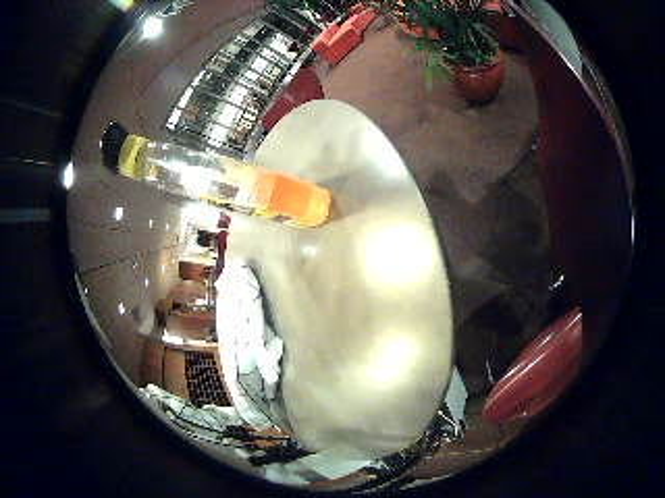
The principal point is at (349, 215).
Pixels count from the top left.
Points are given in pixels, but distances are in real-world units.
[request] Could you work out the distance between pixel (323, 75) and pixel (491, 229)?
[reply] ~397 cm
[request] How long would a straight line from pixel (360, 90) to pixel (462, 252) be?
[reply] ~194 cm
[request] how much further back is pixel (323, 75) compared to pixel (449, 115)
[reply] ~194 cm
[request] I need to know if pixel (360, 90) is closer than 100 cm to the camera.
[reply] no
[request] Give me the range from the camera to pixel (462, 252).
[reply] ~66 cm
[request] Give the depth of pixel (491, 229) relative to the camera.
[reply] ~59 cm
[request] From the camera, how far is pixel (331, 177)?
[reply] ~15 cm
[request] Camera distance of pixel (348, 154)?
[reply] ~15 cm
